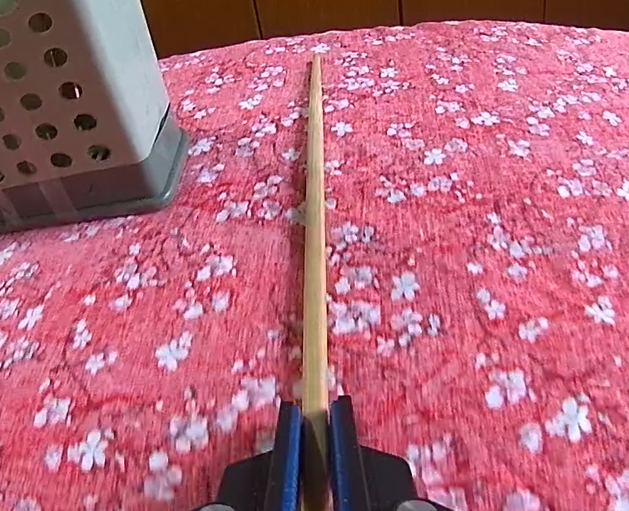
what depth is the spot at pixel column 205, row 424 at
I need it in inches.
5.2
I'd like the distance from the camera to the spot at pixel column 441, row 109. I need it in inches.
9.0
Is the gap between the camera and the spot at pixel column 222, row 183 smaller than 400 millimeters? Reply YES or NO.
YES.
